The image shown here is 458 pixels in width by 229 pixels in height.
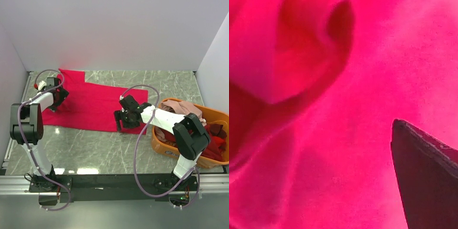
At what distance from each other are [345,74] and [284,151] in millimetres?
52

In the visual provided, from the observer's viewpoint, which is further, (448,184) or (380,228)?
(380,228)

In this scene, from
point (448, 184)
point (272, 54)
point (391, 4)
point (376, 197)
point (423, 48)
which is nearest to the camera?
point (448, 184)

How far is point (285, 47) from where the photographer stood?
139 mm

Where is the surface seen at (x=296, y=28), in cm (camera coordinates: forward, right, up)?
(13.8, -2.0, 3.6)

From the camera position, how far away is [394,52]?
187 mm

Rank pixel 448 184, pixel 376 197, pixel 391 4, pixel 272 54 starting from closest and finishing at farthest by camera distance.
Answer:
pixel 448 184 → pixel 272 54 → pixel 391 4 → pixel 376 197

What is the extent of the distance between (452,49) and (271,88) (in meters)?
0.119

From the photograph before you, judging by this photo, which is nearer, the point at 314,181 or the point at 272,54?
the point at 272,54

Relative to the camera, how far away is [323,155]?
0.193m

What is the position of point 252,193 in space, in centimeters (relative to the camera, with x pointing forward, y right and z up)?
(18.0, -4.8, -4.2)

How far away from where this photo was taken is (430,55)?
19.9cm

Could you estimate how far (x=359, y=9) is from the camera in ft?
0.548

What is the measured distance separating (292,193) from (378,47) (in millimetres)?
94

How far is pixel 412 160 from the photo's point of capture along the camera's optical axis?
0.406 feet

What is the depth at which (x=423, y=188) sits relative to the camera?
0.113m

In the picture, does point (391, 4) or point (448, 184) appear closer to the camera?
point (448, 184)

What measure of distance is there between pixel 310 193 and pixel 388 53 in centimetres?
9.1

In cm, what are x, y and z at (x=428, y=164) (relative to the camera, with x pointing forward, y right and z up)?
(10.9, 2.6, -1.5)

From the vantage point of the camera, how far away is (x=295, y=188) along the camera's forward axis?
0.192m

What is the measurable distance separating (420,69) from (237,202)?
126 millimetres

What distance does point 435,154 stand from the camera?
0.347 feet

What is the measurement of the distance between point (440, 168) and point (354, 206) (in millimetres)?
127
